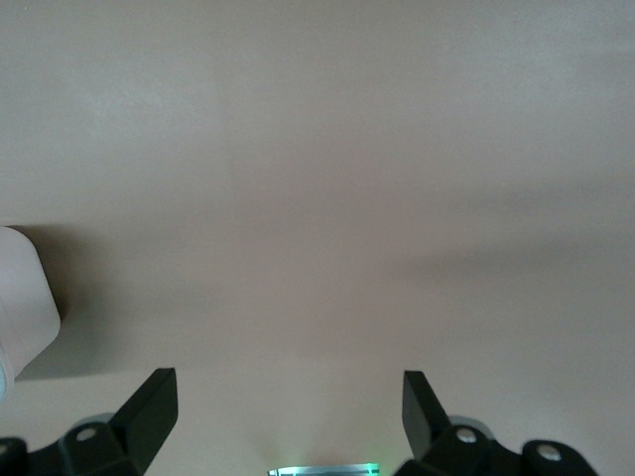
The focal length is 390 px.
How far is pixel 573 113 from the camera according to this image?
1.633 feet

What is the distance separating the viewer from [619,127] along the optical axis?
501 mm

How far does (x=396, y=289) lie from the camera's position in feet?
1.890

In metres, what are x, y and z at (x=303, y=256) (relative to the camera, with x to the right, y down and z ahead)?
(-0.025, 0.025, 0.565)

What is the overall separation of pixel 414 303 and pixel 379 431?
0.808 ft

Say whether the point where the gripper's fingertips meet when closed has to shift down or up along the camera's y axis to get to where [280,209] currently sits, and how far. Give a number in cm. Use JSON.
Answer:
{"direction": "up", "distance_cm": 10.2}

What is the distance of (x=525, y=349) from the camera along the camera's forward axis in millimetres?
601

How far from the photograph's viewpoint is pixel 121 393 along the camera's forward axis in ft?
2.118

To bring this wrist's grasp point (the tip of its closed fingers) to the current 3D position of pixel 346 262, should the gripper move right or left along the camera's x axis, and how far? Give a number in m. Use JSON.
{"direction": "right", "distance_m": 0.050}

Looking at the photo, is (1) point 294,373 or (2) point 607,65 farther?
(1) point 294,373

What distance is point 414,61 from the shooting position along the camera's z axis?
485 mm

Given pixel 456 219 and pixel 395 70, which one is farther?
pixel 456 219

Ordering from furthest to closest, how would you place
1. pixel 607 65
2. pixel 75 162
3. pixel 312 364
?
pixel 312 364
pixel 75 162
pixel 607 65

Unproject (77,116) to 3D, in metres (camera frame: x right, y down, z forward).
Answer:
(-0.328, -0.167, 0.515)

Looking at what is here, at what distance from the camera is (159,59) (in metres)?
0.492

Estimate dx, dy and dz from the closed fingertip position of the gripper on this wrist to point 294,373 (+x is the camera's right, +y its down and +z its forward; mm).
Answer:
(-31, 158, 460)

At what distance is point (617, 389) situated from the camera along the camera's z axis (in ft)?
2.025

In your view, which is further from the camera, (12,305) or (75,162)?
(75,162)

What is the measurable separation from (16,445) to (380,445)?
0.646 metres

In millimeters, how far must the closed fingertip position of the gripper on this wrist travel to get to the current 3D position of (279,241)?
402

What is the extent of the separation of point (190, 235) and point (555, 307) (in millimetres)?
557

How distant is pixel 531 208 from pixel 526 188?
0.030 meters

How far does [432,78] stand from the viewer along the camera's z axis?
19.31 inches

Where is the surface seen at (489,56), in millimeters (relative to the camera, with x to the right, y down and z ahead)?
(214, -232, 481)

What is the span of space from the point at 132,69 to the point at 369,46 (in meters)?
0.308

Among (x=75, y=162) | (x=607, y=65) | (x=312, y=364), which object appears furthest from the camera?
(x=312, y=364)

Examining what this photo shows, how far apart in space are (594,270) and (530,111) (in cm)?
25.6
